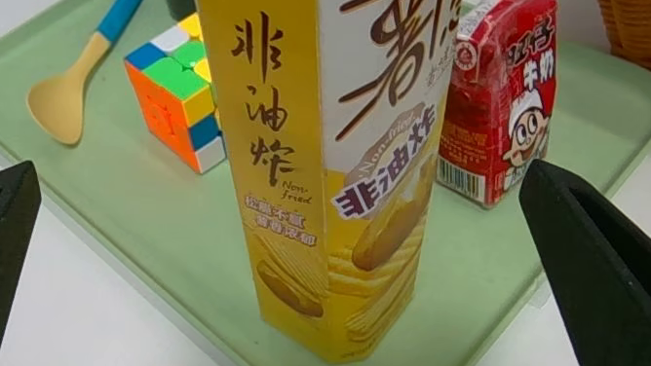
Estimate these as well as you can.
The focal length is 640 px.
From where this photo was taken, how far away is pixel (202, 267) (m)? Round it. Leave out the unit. 0.31
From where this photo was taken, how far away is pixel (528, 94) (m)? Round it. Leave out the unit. 0.30
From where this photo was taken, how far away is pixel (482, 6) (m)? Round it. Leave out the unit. 0.28
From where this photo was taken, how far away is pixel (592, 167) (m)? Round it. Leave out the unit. 0.35
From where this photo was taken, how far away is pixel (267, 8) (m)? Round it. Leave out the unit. 0.14
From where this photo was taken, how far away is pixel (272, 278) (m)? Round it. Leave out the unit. 0.25
